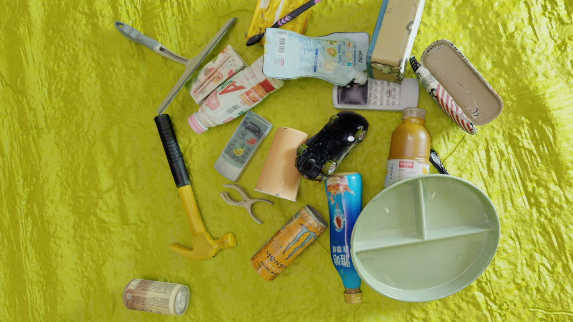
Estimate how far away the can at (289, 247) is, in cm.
73.0
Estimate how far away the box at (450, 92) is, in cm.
66.5
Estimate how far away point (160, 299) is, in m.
0.764
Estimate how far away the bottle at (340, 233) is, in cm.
69.9
